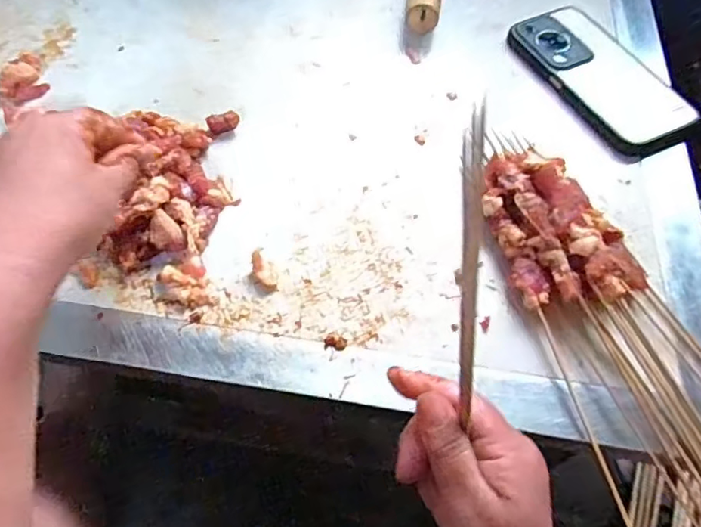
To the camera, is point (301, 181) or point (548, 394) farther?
point (301, 181)

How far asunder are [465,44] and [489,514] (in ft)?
1.381

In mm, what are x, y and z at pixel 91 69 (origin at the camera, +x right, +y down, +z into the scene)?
(-241, -180, 492)

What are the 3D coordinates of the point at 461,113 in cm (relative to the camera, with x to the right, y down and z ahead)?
(9.5, -13.1, 49.0)

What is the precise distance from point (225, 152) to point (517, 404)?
0.291 metres

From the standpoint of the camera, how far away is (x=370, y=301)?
1.295 feet

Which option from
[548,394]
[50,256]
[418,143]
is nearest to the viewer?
[50,256]

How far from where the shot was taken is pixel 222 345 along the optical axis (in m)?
0.371

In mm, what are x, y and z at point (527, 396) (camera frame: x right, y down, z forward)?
(112, 85, 368)

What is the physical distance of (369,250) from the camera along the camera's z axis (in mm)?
416

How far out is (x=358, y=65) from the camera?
0.516m

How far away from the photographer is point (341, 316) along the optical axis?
0.387 metres

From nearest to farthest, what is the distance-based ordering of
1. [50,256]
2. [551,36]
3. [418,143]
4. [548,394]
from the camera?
[50,256], [548,394], [418,143], [551,36]

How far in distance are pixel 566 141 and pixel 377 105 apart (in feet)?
0.530

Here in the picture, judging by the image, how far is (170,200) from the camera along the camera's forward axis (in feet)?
1.314

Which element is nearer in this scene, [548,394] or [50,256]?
[50,256]

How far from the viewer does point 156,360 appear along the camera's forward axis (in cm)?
36.2

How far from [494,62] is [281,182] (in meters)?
0.239

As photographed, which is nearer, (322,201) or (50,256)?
(50,256)

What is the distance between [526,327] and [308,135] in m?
0.230

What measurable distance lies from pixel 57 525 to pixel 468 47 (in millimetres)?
517

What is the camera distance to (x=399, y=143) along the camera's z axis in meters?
0.472

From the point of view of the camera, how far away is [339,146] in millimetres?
464
